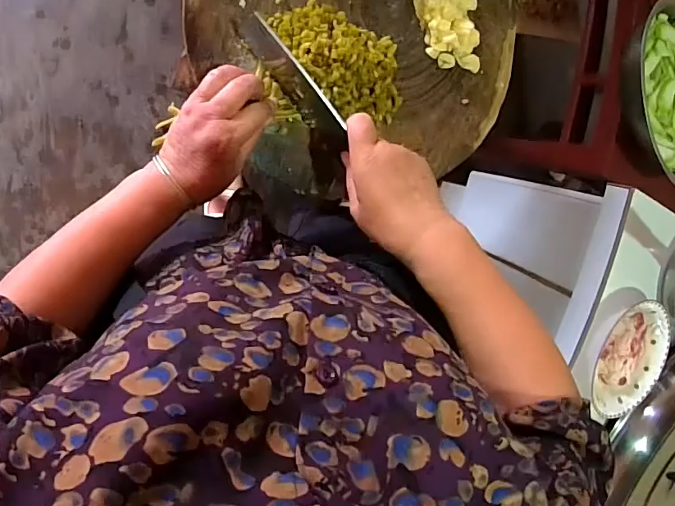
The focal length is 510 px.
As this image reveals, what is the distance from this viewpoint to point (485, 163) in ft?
4.314

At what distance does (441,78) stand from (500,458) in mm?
423

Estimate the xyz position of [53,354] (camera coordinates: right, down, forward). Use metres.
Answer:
(-0.181, 0.068, 0.286)

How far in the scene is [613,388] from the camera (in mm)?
693

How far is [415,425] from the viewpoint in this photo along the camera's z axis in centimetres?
22.9

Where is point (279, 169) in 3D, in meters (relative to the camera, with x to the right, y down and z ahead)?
(-0.057, -0.084, 0.508)

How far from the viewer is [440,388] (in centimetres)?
24.2

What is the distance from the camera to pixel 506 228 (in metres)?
1.009

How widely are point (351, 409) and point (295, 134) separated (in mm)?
328

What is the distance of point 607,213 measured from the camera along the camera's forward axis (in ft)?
2.280

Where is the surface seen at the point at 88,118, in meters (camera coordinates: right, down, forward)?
(-0.617, -0.348, 1.133)

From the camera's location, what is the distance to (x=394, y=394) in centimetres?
23.9

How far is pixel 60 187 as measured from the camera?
3.848 feet

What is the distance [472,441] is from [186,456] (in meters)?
0.133

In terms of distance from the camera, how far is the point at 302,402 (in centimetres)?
24.0
